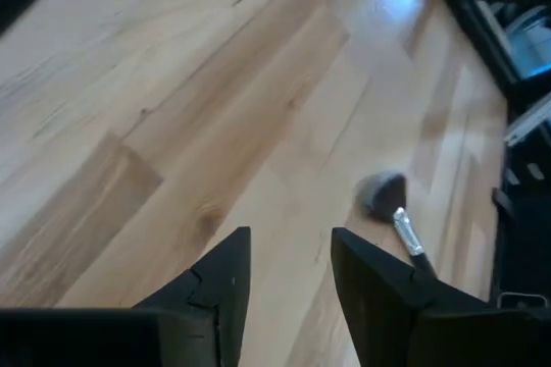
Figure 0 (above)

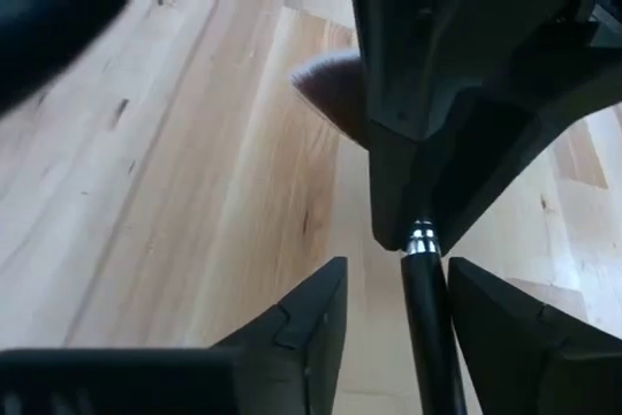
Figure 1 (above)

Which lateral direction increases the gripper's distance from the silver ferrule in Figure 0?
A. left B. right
A
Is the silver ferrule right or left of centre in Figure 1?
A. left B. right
B
